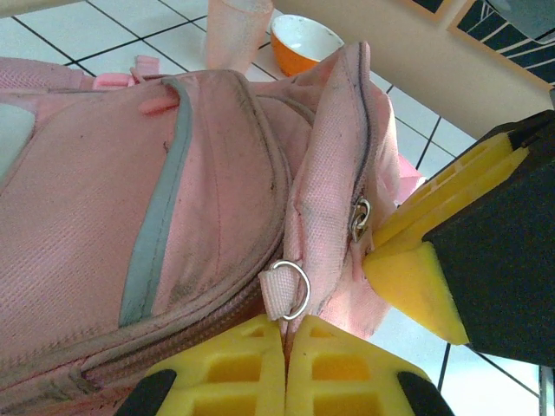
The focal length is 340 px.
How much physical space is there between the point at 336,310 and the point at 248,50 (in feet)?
1.31

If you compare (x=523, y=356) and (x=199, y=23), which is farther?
(x=199, y=23)

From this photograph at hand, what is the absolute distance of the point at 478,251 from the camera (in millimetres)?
88

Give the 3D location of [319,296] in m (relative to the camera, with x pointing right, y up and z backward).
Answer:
(0.011, -0.022, -0.087)

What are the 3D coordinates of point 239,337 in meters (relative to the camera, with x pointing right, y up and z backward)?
(-0.008, -0.029, -0.077)

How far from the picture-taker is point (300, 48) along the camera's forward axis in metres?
0.52

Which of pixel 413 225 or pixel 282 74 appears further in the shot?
pixel 282 74

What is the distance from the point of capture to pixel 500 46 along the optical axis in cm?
54.8

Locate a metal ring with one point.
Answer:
[308, 290]

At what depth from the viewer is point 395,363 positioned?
0.07m

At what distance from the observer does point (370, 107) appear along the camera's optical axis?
4.32 inches

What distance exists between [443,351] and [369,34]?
55.0cm

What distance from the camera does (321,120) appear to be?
0.10 meters

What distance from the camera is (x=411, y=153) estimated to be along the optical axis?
50.0cm

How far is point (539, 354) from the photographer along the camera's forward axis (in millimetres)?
89

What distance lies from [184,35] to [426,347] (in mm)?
499

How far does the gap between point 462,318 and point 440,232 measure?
0.03 meters
